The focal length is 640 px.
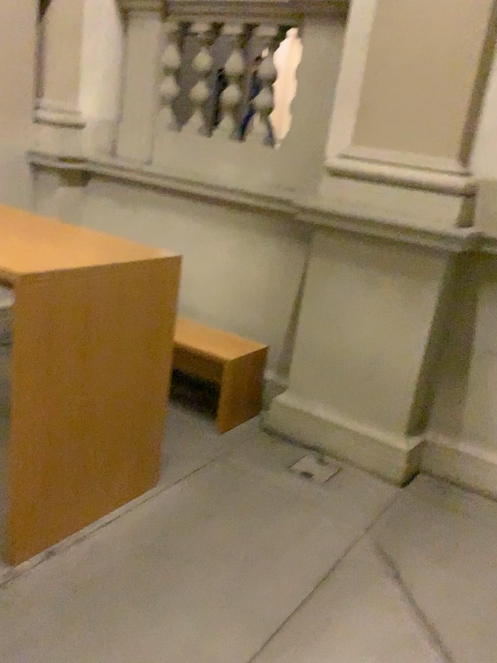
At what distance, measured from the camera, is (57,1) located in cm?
404

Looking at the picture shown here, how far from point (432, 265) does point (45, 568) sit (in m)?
2.17

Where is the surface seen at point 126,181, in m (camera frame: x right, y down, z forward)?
(-0.81, -0.99, 4.21)

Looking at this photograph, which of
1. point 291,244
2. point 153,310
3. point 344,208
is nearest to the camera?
point 153,310

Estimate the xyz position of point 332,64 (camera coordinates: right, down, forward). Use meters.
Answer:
(0.47, -1.47, 3.53)

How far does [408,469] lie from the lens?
10.8ft

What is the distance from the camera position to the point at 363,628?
7.42ft

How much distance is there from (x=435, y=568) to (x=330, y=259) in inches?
60.7

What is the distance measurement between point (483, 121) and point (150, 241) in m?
2.21

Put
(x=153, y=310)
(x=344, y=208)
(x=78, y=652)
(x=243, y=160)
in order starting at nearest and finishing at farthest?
(x=78, y=652)
(x=153, y=310)
(x=344, y=208)
(x=243, y=160)

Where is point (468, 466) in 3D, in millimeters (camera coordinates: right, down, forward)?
(1121, 689, 3271)

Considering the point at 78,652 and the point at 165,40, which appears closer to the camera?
the point at 78,652

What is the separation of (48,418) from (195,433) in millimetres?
1385

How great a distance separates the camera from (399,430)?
3241mm

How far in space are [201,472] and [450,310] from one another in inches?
58.1

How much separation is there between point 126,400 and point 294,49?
2.21 m

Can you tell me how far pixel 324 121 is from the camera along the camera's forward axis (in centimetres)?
359

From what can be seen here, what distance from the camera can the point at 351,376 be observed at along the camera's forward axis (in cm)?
336

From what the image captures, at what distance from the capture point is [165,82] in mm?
4240

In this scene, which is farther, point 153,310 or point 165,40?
point 165,40

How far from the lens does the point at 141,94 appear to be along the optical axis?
432cm

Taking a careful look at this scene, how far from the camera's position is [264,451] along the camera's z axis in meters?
3.46

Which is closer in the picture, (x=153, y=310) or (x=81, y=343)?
(x=81, y=343)
